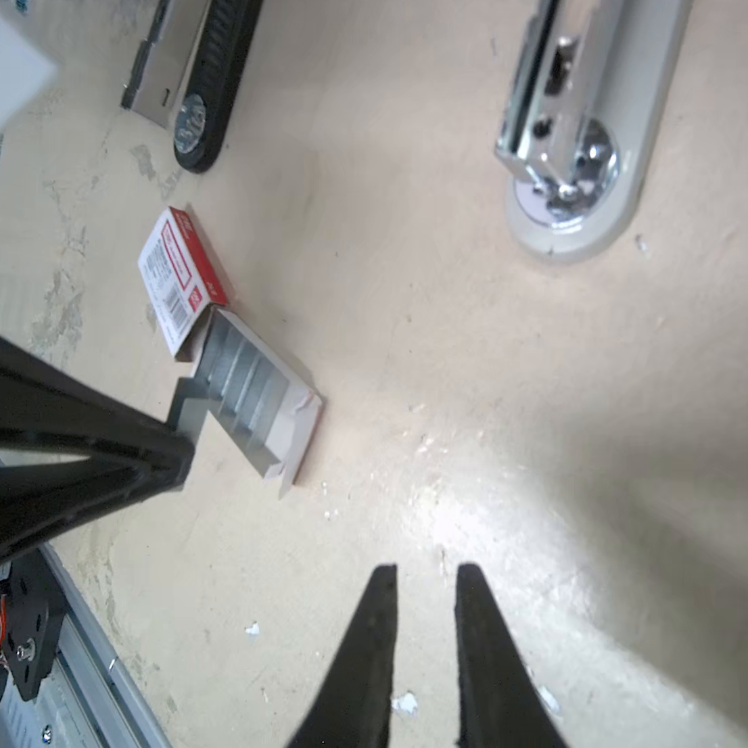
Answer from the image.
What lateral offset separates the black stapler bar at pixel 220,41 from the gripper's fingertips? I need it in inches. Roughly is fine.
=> Should be 4 inches left.
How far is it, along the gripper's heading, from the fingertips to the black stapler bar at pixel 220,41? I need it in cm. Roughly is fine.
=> 20 centimetres more.
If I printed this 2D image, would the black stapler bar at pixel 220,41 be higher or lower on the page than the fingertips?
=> The black stapler bar at pixel 220,41 is higher in the 2D image.
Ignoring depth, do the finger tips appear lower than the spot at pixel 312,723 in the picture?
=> No.
